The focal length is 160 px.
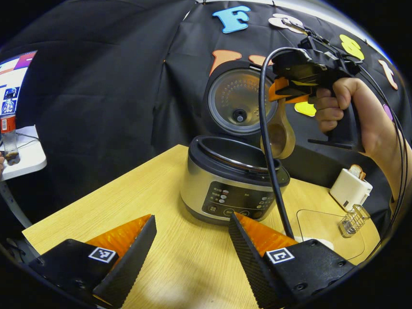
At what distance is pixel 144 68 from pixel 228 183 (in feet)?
2.57

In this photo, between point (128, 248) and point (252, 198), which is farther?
point (252, 198)

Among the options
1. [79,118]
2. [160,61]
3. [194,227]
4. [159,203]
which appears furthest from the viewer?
[160,61]

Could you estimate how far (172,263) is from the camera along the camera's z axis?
6.00 inches

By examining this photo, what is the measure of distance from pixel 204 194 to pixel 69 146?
72.0 cm

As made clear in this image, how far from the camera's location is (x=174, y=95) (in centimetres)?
73.8

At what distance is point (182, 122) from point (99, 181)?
0.59 m

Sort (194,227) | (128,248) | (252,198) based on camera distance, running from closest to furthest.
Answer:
(128,248) → (252,198) → (194,227)

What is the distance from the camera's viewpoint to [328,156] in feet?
1.78

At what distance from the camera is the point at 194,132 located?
76.4 centimetres

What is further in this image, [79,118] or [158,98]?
[158,98]

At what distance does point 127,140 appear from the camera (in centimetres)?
72.3

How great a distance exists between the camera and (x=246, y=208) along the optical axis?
219 millimetres

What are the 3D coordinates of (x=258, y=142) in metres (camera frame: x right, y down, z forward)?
(0.146, -0.038, 0.406)

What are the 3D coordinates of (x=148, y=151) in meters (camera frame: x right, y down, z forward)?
(-0.332, -0.016, 0.828)

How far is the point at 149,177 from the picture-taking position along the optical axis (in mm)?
375

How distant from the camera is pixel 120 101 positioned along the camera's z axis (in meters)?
0.62

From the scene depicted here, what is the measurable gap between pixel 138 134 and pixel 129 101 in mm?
213

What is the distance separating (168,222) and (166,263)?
0.10 metres

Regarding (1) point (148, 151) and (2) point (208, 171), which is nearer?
(2) point (208, 171)

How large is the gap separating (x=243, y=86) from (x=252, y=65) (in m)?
0.07

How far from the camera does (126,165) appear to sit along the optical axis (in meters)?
0.77

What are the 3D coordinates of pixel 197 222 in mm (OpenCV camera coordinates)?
(-14, 143, 255)
